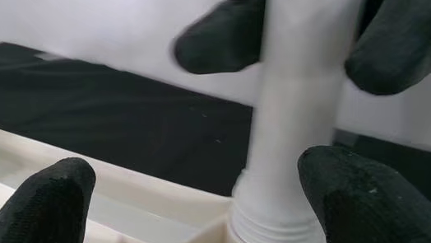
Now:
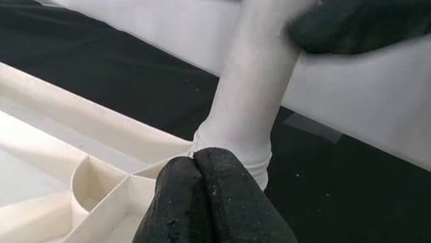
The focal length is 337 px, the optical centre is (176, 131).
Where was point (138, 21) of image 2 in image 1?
[136, 59]
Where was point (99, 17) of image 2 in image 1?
[98, 61]
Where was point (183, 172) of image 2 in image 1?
on the gripper
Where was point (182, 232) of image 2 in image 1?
on the gripper
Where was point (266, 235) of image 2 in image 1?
on the gripper
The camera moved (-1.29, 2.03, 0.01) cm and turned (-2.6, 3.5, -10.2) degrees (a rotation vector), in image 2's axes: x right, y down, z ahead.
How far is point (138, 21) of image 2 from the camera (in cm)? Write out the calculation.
In image 1: (136, 59)
Lens distortion: small
Corrected for the turn = (136, 59) rotated by (2.6, -3.5, 10.2) degrees = (130, 34)
Parallax in y = 34 - 21 = 13 px
Pixels from centre = 34 - 131 = -97 px
Depth = (focal length × move down - pixels from centre × move ahead) / parallax = (337 × 2.03 - (-97) × 0.01) / 13 = (684.11 - (-0.97)) / 13 = 685.08 / 13 = 52.7 cm
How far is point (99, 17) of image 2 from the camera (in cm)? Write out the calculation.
In image 1: (98, 61)
Lens distortion: small
Corrected for the turn = (98, 61) rotated by (2.6, -3.5, 10.2) degrees = (91, 29)
Parallax in y = 29 - 17 = 12 px
Pixels from centre = 29 - 131 = -102 px
Depth = (focal length × move down - pixels from centre × move ahead) / parallax = (337 × 2.03 - (-102) × 0.01) / 12 = (684.11 - (-1.02)) / 12 = 685.13 / 12 = 57.1 cm
